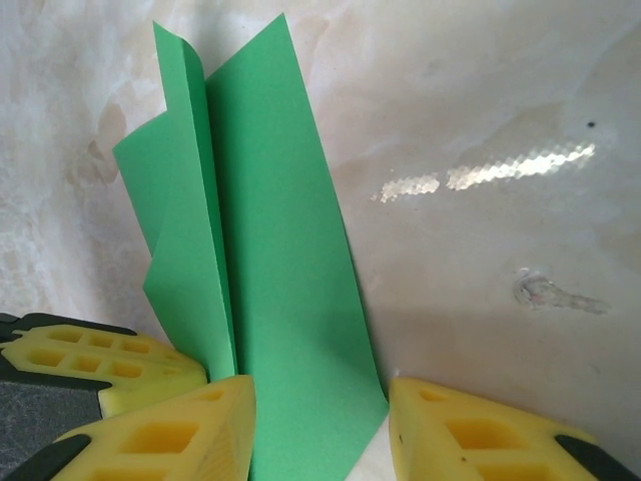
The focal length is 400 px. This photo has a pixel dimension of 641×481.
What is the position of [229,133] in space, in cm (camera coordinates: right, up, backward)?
(-2.5, 3.1, -10.9)

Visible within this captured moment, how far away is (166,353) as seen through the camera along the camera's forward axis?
0.15 m

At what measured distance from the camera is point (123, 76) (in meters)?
0.14

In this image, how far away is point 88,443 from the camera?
61 mm

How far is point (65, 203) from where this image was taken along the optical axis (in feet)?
0.67

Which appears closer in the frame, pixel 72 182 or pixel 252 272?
pixel 252 272

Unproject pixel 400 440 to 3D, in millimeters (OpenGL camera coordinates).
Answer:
(17, -41, -82)

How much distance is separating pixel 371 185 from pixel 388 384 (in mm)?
47

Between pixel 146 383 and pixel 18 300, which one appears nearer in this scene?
pixel 146 383

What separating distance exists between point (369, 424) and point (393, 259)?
0.04 metres

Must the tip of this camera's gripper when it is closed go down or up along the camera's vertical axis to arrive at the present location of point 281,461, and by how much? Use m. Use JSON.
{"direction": "down", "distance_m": 0.034}

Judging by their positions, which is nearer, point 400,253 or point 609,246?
point 609,246

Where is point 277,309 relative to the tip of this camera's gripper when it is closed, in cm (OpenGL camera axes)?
(-1.3, 1.7, -1.7)

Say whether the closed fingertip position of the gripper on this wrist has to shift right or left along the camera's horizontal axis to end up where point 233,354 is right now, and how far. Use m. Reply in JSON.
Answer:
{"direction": "left", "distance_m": 0.028}

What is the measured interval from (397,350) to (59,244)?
21.7 cm

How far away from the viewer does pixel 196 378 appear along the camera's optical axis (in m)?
0.14

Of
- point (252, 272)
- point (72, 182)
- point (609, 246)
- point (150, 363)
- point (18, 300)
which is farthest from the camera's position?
point (18, 300)

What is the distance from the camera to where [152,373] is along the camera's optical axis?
0.13 metres

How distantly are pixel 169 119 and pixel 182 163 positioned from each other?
1.5cm

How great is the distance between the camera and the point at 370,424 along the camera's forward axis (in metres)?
0.10

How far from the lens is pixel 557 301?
6.6cm

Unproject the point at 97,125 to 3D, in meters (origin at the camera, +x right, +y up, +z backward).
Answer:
(-0.092, 0.049, -0.161)

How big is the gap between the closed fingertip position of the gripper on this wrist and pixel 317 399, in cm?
1.5

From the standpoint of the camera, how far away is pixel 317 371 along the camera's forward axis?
4.11 inches

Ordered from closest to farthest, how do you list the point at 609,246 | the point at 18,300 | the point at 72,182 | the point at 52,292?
the point at 609,246
the point at 72,182
the point at 52,292
the point at 18,300

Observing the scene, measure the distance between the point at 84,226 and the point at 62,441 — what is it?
0.517 feet

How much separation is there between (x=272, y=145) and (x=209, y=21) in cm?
4.0
